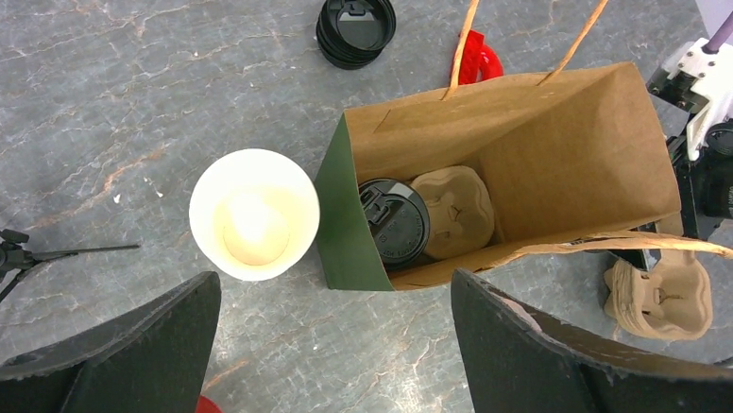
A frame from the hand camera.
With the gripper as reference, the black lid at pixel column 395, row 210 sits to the right.
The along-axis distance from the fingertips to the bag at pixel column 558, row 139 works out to 8.1 inches.
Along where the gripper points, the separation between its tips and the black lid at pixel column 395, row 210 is 7.0 inches.
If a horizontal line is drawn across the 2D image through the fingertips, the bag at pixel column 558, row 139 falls above it.
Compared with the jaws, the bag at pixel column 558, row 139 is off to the right.
